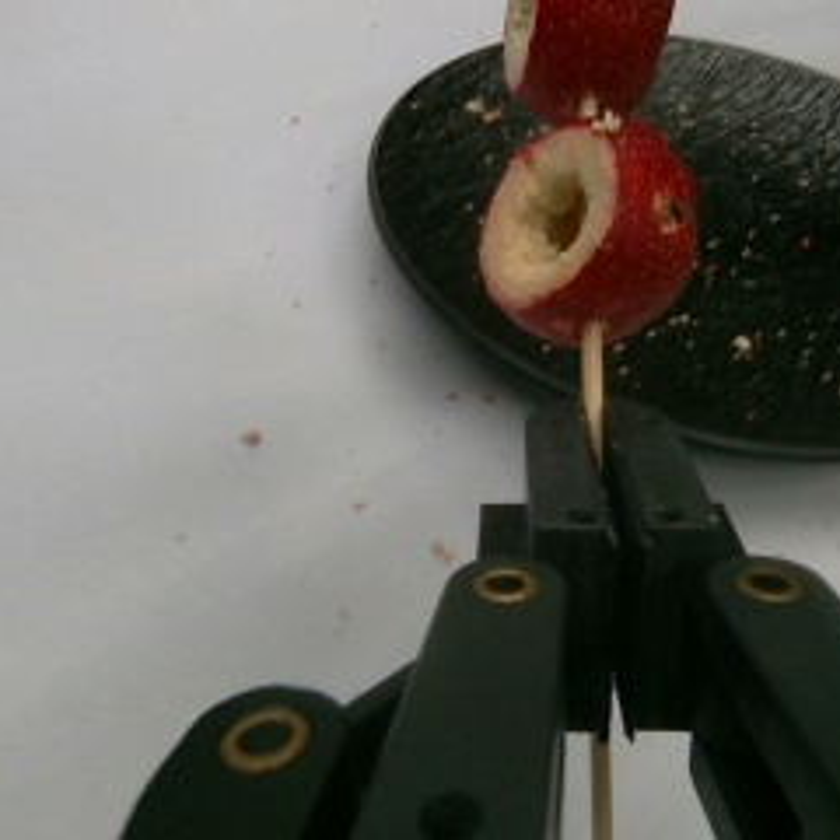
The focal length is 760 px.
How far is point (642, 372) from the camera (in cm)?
18.9
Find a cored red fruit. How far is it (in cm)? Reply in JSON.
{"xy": [589, 239], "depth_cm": 8.3}
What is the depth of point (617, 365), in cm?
18.8
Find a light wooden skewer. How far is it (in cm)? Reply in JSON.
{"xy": [593, 327], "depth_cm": 8.9}
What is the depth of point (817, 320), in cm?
21.8
